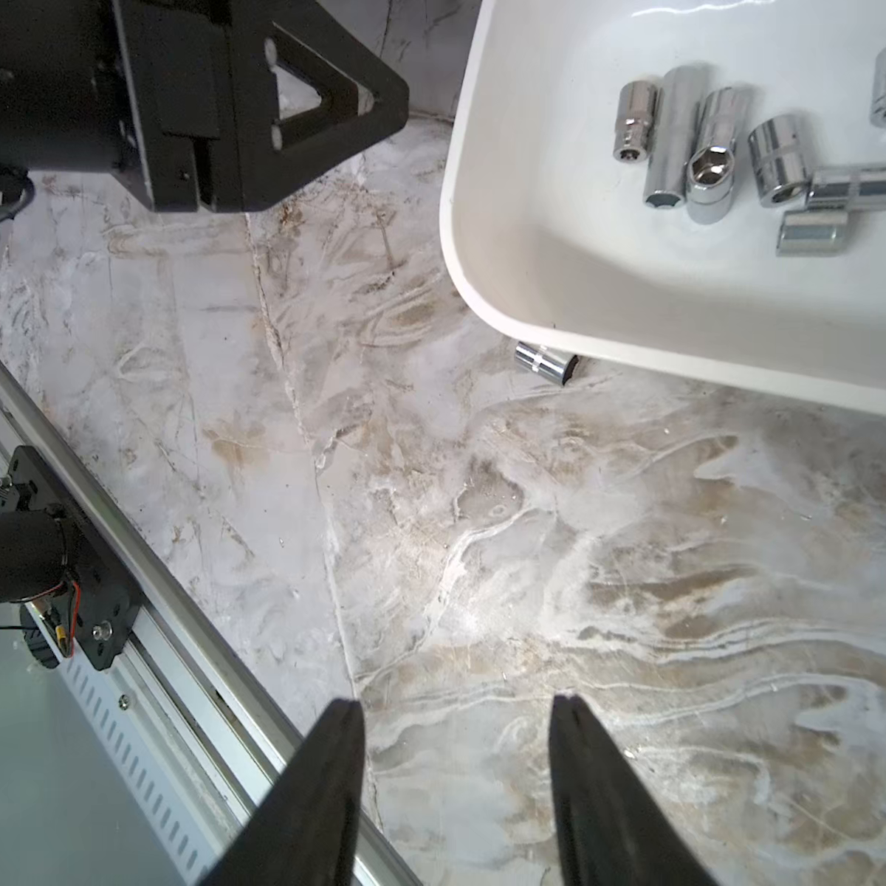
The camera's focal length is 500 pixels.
how to center the jaws on the chrome socket at (727, 102)? left or right, up or down, how much
Answer: right: 10.5 cm, up: 11.2 cm
How far does the chrome socket at (727, 102) lie from the point of view of this shot?
Answer: ~19.8 cm
